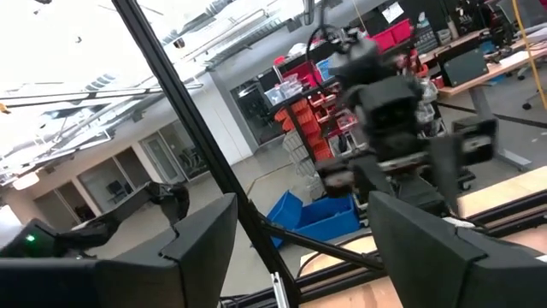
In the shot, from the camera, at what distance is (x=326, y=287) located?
2.173 feet

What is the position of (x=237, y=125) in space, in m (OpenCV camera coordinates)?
(-0.746, -0.604, 5.508)

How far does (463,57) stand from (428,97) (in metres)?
0.33

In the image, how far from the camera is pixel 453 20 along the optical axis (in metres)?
3.98

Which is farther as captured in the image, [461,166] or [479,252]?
[461,166]

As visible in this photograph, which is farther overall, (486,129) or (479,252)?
(486,129)

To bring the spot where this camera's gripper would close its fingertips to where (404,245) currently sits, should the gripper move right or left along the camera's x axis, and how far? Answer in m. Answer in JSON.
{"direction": "right", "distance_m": 0.028}

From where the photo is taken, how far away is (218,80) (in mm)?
5345

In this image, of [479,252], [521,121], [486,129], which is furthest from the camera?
[521,121]

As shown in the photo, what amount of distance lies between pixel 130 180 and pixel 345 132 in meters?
4.60

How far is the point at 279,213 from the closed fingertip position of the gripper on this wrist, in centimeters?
235.6

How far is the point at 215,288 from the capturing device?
0.264ft

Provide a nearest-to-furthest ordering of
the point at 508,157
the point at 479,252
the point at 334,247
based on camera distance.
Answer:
the point at 479,252, the point at 334,247, the point at 508,157

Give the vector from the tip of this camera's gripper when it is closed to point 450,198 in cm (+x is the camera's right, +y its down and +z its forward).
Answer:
(14.7, 2.0, 13.5)

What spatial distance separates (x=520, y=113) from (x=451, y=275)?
3.63 m

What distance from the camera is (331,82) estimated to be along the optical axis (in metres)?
2.08

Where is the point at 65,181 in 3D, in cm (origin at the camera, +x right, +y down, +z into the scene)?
(-396.1, 49.4, 516.2)

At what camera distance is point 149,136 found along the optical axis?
5.35 metres

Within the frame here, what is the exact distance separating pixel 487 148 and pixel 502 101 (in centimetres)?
383.9

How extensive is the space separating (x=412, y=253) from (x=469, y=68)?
2316 mm

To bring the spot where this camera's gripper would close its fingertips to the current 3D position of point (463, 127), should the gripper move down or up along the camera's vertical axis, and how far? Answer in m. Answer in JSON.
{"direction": "up", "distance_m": 0.047}

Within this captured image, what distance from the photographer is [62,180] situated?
5.17m

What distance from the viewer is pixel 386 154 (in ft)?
0.99

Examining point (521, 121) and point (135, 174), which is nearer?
point (521, 121)

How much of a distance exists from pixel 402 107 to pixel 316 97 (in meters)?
2.23

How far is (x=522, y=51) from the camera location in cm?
185.9

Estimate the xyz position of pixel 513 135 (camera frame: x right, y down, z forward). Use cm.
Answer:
(215.8, -18.2, 246.5)
